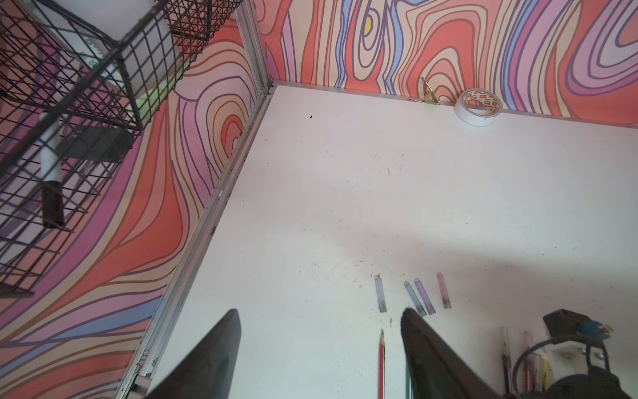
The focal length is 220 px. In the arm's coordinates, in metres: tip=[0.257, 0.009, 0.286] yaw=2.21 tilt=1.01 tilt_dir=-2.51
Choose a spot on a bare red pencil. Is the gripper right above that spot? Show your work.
Bare red pencil: pixel (381, 363)
Spot straight below the gripper: (321, 335)
Offset right in the image ≈ 0.083 m
Offset up in the image ≈ -0.032 m
Image right, in the arm's axes = (cos(yaw), sin(yaw)) = (cos(2.21), sin(2.21)) = (-0.597, 0.803)
Image up, in the arm's axes = (-sin(yaw), cos(yaw)) = (-0.803, -0.597)
Move = offset right × image right + offset up × image up = 0.083 × (-0.597, 0.803) + (-0.032) × (-0.803, -0.597) = (-0.024, 0.086) m
Target = tip + move = (0.257, 0.009) + (-0.024, 0.086) = (0.233, 0.095) m
Distance to move = √((-0.024)² + 0.086²) = 0.089 m
Lined up (within 0.02 m)? 0.089 ≥ 0.02, so no
